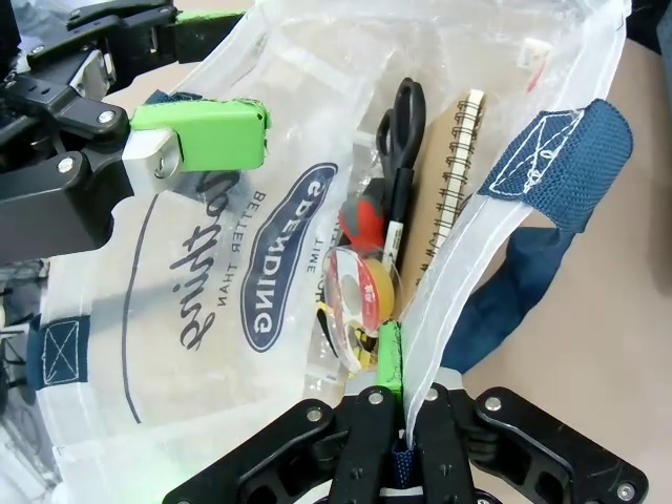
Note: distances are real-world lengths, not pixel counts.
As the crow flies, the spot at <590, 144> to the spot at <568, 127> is 0.7 cm.
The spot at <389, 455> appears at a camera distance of 8.2 cm.
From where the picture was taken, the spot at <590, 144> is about 7.4 cm away.
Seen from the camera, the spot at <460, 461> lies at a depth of 7.2 cm.
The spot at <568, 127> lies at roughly 7.8 cm from the camera.
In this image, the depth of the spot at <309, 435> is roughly 8.9 cm.
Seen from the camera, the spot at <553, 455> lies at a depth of 7.1 cm.
